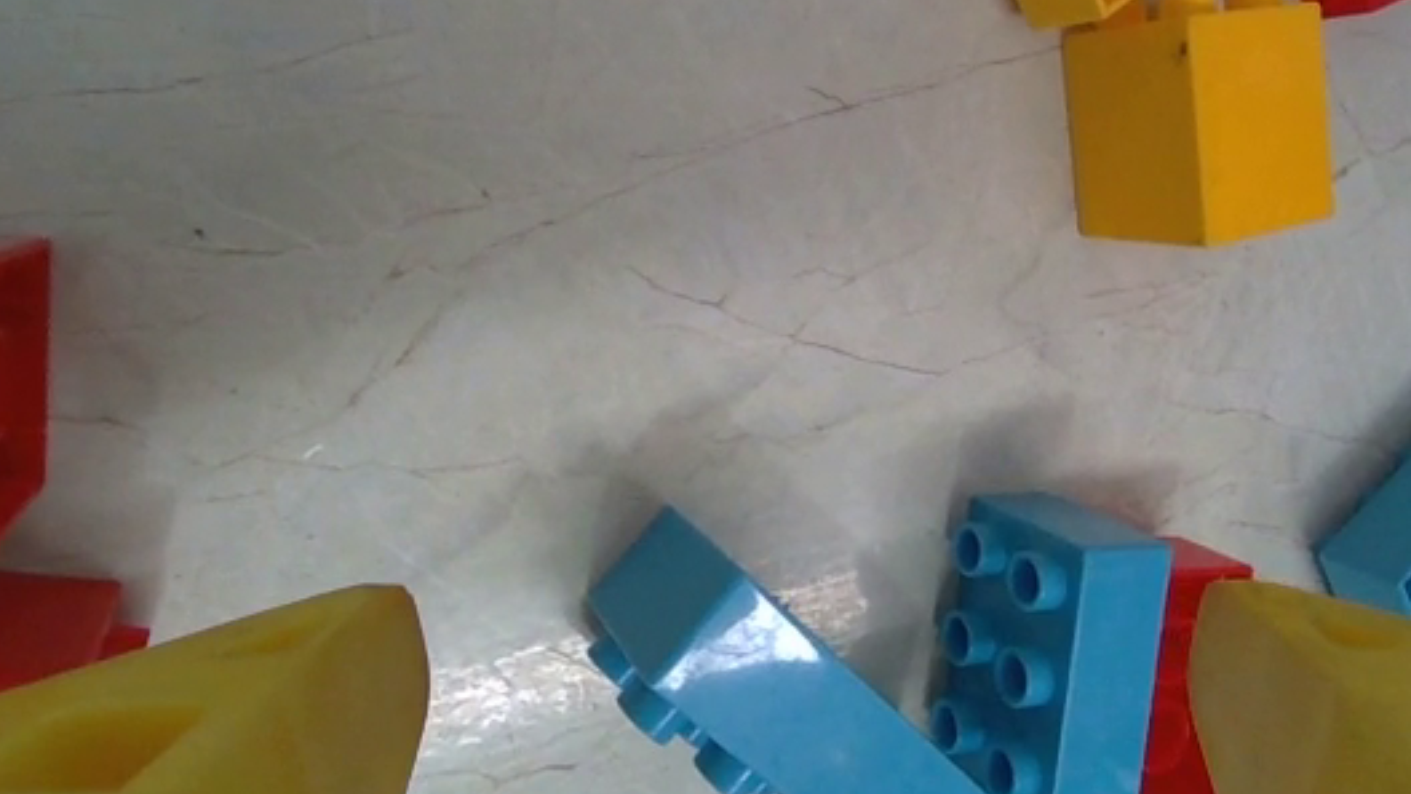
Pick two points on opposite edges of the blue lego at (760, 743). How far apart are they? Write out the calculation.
Actual span ~ 2.4 cm
Opposite edges: (719, 790), (838, 659)
Span in the image = sqrt((838 - 719)**2 + (790 - 659)**2) = 177 px
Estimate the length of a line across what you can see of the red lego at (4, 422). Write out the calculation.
Actual span ~ 3.2 cm
Opposite edges: (4, 244), (4, 530)
Span in the image = 530 - 244 = 286 px
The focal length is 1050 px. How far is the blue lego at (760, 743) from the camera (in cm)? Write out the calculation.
Depth = focal length * actual span / span in the image = 1050 * 2.4 / 177 = 14.2 cm
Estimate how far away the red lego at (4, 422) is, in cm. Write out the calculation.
Depth = focal length * actual span / span in the image = 1050 * 3.2 / 286 = 11.7 cm
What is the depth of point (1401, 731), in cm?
6.4
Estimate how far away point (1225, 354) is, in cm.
22.1
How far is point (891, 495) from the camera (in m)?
0.19
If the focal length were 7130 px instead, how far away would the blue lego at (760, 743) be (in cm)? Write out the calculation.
Depth = focal length * actual span / span in the image = 7130 * 2.4 / 177 = 96.7 cm
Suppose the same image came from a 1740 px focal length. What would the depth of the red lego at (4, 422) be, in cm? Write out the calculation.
Depth = focal length * actual span / span in the image = 1740 * 3.2 / 286 = 19.5 cm
